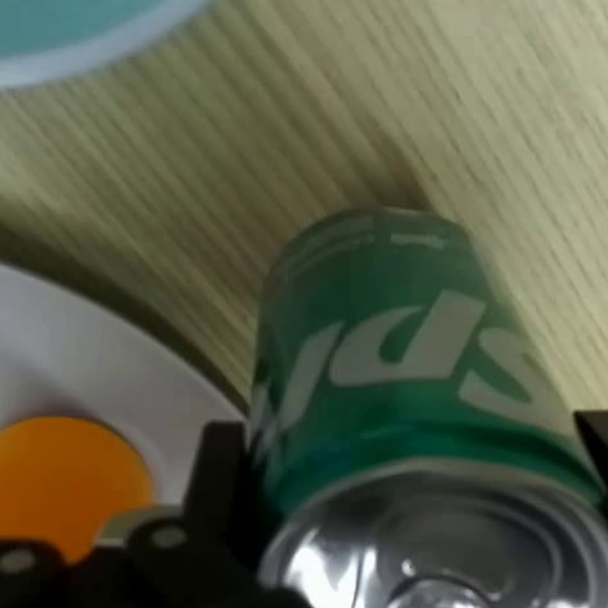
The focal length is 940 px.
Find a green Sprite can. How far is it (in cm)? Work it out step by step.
Location: (440, 546)
Edge pixels: (251, 456), (575, 433)
Apparent span = sqrt((575 - 251)**2 + (456 - 433)**2) = 325 px
Physical span ~ 4.8 cm
Distance from the camera = focal length * physical span / apparent span = 940 * 4.8 / 325 = 13.9 cm
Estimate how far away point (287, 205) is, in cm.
24.4
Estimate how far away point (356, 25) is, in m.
0.220
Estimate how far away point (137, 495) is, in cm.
26.0
